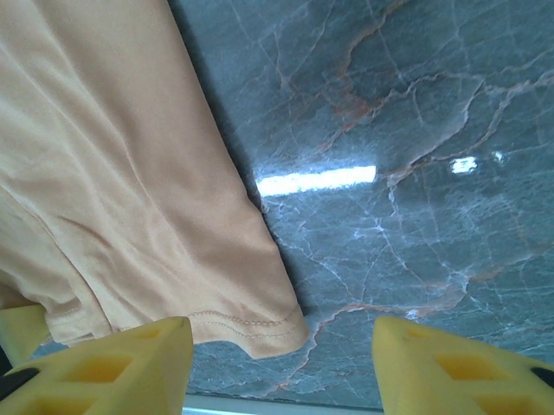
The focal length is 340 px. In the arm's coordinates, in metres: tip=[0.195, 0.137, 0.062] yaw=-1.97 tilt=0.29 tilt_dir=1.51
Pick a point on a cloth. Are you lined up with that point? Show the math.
Cloth: pixel (132, 226)
Going straight down, the gripper lands at: (315, 229)
Offset right in the picture ≈ -0.082 m
Offset up in the picture ≈ -0.009 m
Picture right, in the arm's axes = (cos(yaw), sin(yaw)) = (cos(-1.97), sin(-1.97)) = (-0.389, -0.921)
Picture up, in the arm's axes = (-sin(yaw), cos(yaw)) = (0.921, -0.389)
Move = offset right * picture right + offset up * picture up = -0.082 * (-0.389, -0.921) + (-0.009) * (0.921, -0.389) = (0.024, 0.079) m
Goal = tip + move = (0.195, 0.137) + (0.024, 0.079) = (0.219, 0.216) m
Length of the move = sqrt(0.024^2 + 0.079^2) = 0.083 m
Lined up (within 0.02 m)? 0.083 >= 0.02, so no
